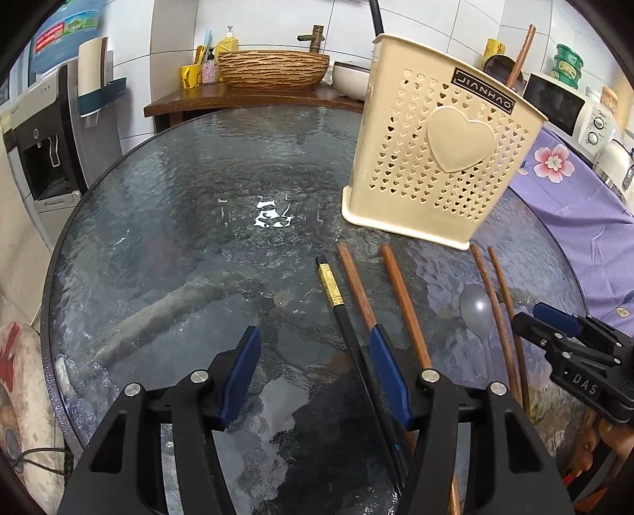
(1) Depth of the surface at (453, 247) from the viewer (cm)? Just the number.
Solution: 21.2
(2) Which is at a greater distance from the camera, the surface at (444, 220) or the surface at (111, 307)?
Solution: surface at (444, 220)
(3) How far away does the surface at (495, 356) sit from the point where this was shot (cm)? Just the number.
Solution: 14.1
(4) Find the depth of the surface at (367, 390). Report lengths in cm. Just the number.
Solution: 11.9
